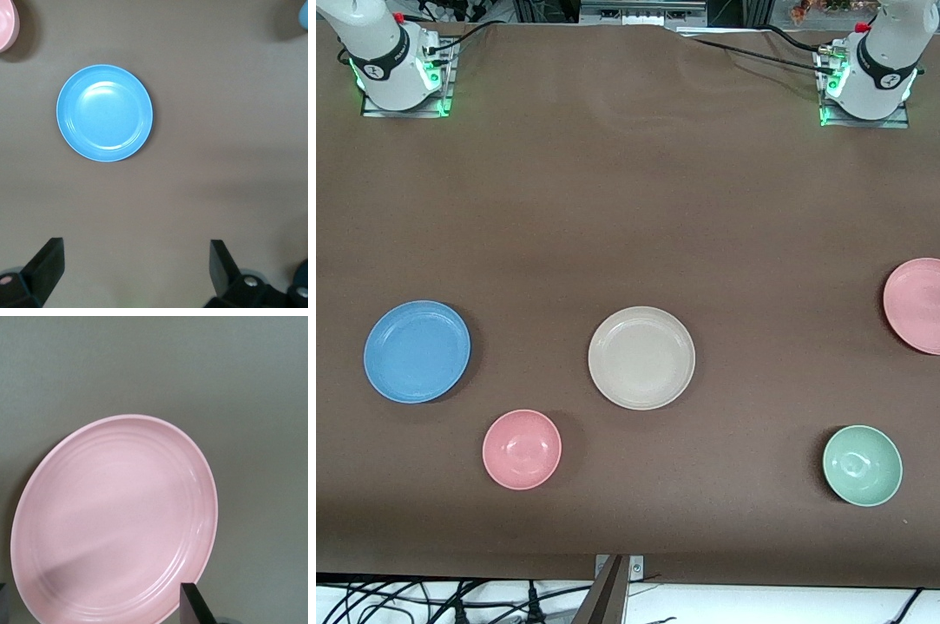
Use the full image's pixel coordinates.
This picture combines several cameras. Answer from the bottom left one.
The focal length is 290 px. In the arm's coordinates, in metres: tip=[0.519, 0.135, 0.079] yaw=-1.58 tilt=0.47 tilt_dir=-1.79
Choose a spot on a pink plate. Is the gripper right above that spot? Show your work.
Pink plate: at (114, 529)
Going straight down, the gripper lands at: (56, 541)
Offset right in the image ≈ 0.055 m
Offset up in the image ≈ 0.000 m
Image right, in the arm's axes = (cos(yaw), sin(yaw)) = (cos(-1.58), sin(-1.58)) = (-0.009, -1.000)
Image up, in the arm's axes = (-sin(yaw), cos(yaw)) = (1.000, -0.009)
Move = offset right × image right + offset up × image up = 0.055 × (-0.009, -1.000) + 0.000 × (1.000, -0.009) = (0.000, -0.055) m
New position = tip + move = (0.519, 0.135) + (0.000, -0.055) = (0.519, 0.080) m
Length of the move = √(0.000² + (-0.055)²) = 0.055 m
Lined up (within 0.02 m)? 0.055 ≥ 0.02, so no
